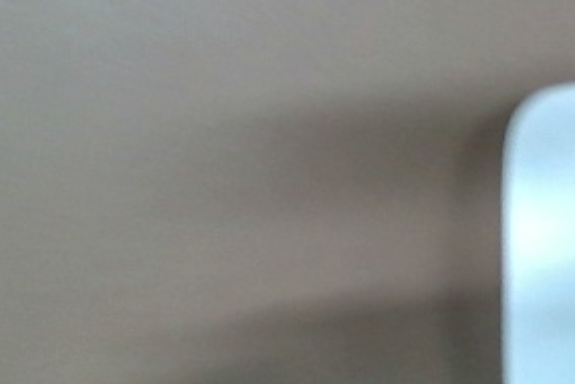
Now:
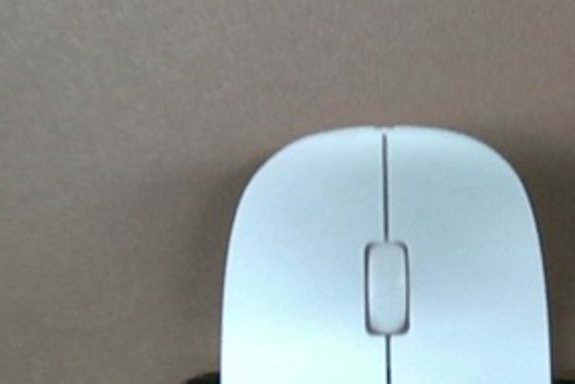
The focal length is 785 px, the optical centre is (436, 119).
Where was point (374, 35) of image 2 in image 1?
out of view
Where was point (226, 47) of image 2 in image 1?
[491, 21]
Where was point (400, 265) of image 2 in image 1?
out of view
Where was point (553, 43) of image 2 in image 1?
out of view
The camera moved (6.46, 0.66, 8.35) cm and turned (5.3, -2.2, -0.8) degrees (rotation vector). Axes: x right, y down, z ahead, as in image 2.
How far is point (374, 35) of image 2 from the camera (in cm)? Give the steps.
Match in image 1: out of view, so can't triangulate
Depth by eye ≈ 14.9 cm
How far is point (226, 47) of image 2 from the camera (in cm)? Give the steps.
Match in image 1: (491, 21)
Lens distortion: small
Without the rotation = (491, 21) rotated by (-5.3, 2.2, 0.8) degrees = (522, 95)
Disparity in x = 522 - 226 = 296 px
Pixels from centre = 522 - 436 = 86 px
Depth = (focal length · move right - pixels from centre · move ahead) / disparity = (785 · 6.46 - 86 · 8.35) / 296 = (5071.1 - 718.1) / 296 = 4353 / 296 = 14.7 cm
